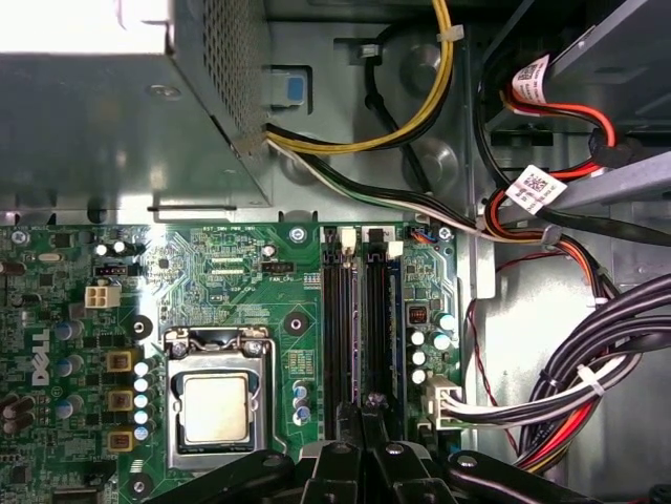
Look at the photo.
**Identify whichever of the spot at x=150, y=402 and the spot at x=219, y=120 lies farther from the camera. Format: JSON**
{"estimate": "spot at x=150, y=402"}

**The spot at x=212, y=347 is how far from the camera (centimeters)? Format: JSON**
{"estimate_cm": 19.7}

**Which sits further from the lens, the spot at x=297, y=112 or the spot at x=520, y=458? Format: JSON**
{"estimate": "spot at x=297, y=112"}

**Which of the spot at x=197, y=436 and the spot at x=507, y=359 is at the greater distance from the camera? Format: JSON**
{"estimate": "spot at x=507, y=359"}

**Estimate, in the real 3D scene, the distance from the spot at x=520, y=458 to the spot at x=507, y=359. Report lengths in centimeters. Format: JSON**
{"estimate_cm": 7.2}

